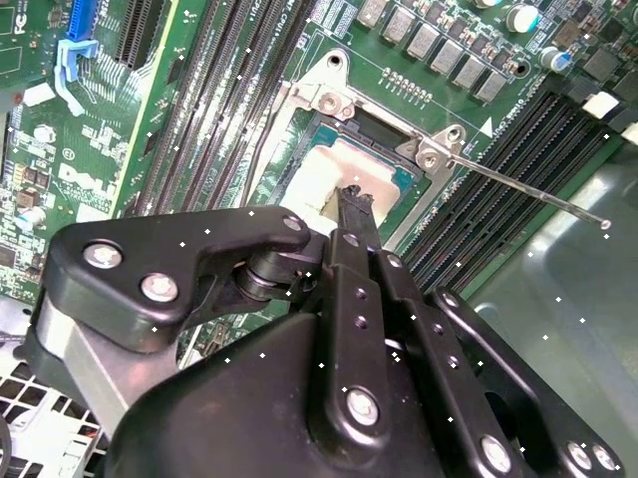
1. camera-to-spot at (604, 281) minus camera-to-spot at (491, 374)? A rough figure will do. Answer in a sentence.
Depth-wise, the spot at (604, 281) exceeds the spot at (491, 374) by 5 centimetres.
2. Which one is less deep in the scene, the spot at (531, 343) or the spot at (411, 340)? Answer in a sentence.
When the spot at (531, 343) and the spot at (411, 340) are compared by distance to the camera, the closer is the spot at (411, 340).
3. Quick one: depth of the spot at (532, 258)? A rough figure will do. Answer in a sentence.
In camera coordinates, the spot at (532, 258) has a depth of 18 centimetres.
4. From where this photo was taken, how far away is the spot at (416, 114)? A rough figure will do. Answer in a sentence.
The camera depth at the spot at (416, 114) is 16 centimetres.
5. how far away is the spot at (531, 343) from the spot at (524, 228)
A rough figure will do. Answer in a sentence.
The straight-line distance between the spot at (524, 228) and the spot at (531, 343) is 5 centimetres.
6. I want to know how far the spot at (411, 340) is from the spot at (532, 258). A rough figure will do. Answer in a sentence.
The estimated distance from the spot at (532, 258) to the spot at (411, 340) is 12 centimetres.
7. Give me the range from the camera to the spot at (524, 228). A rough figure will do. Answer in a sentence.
Measured from the camera, the spot at (524, 228) is 18 centimetres away.
